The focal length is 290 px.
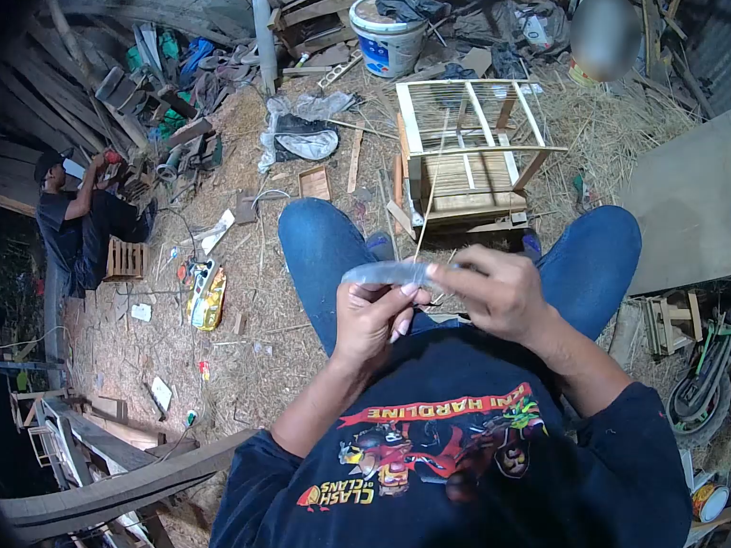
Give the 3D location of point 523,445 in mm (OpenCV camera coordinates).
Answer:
(135, 150, 196)

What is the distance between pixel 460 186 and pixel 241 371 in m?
1.032

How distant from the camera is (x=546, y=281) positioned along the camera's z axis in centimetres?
45.2

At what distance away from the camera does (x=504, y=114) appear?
0.683 m

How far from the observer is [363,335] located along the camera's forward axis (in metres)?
0.285

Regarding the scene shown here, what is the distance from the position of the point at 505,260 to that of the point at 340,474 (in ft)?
0.859

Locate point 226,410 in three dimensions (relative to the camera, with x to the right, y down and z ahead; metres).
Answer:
(-0.595, 0.563, 1.037)

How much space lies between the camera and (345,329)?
305mm

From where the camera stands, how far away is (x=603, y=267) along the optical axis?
373 mm

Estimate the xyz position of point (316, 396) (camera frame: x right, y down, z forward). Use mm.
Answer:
(-62, 148, 333)

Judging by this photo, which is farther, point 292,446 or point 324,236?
point 324,236

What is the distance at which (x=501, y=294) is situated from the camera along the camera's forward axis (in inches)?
9.59

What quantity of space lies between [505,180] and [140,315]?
6.107ft

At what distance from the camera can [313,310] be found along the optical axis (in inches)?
21.02

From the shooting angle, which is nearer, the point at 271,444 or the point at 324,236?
the point at 271,444

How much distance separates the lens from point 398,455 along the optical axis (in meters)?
0.239

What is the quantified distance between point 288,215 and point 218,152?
952mm

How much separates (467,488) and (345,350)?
0.185 metres

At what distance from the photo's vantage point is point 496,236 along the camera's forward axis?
0.858 m

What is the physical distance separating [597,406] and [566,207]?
85.5cm
